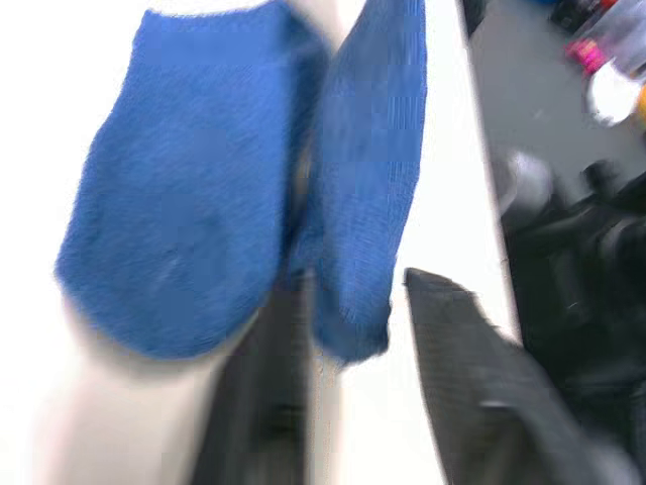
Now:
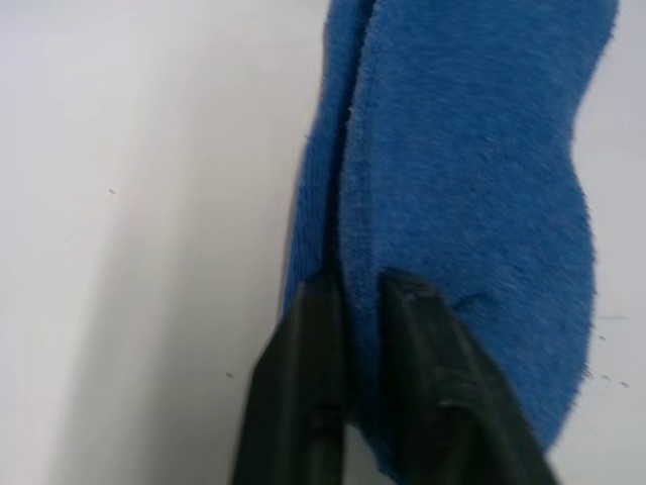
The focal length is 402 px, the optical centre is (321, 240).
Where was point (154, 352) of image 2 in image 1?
out of view
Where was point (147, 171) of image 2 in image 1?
out of view
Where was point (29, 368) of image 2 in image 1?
out of view
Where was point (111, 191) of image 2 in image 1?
out of view
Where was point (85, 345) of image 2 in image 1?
out of view
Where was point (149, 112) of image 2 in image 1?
out of view
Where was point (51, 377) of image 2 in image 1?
out of view
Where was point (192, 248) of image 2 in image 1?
out of view
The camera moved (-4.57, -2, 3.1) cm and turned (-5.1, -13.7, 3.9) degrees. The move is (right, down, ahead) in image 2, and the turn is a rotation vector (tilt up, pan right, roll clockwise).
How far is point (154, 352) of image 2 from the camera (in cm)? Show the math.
Same point in image 1: out of view, so can't triangulate
Depth ≈ 10.2 cm
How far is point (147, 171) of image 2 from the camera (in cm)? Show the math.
Same point in image 1: out of view, so can't triangulate
Depth ≈ 12.3 cm
